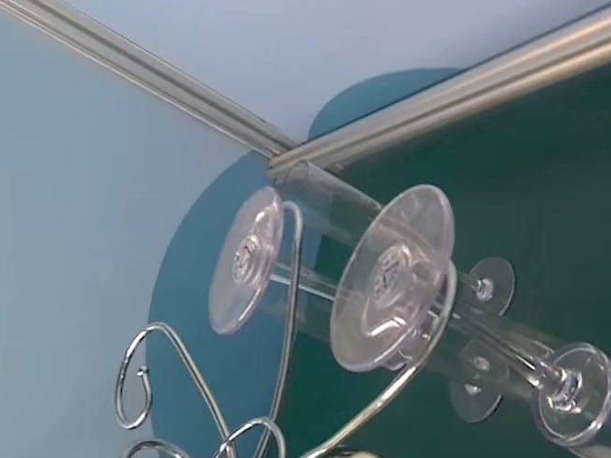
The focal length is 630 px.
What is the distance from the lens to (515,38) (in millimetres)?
627

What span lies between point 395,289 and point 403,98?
60.7cm

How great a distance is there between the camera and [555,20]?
0.586 metres

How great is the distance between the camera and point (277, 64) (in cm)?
82.2

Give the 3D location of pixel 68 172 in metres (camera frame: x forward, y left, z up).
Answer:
(0.866, 0.295, 0.069)

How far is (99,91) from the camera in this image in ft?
2.953

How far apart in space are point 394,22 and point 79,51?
0.447 metres

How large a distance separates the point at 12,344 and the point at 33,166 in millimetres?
205

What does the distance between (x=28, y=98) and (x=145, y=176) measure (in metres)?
0.164

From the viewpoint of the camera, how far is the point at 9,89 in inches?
33.24

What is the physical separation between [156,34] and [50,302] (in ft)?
1.131

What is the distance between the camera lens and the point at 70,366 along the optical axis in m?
0.837

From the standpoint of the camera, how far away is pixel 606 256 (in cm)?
51.9

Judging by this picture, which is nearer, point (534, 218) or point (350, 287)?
point (350, 287)

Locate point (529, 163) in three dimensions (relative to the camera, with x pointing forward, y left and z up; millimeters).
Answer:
(644, -245, 67)

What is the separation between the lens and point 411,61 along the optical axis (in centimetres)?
72.6

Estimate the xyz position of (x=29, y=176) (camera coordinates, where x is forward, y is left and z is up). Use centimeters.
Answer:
(84.4, 33.2, 6.2)

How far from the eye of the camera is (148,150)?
36.46 inches

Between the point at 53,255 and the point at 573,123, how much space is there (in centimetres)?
64.4
